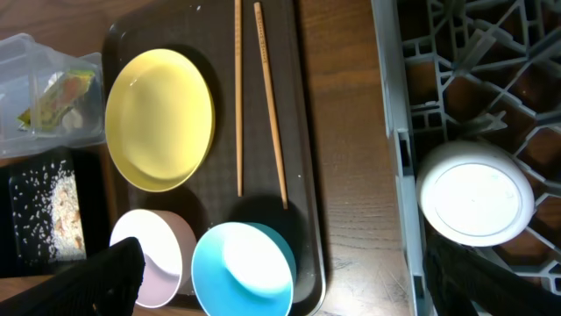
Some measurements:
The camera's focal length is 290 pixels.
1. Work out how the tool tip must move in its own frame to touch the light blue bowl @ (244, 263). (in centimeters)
left 4.2, down 18.8 and forward 18.6
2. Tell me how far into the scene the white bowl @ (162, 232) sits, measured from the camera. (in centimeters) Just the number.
37.3
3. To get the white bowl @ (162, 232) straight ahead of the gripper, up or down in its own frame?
down
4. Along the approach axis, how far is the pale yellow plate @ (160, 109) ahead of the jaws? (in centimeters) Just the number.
30.3
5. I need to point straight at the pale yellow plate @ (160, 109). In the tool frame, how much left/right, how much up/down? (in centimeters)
left 16.1 and down 3.0
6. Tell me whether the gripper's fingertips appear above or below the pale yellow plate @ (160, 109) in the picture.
below
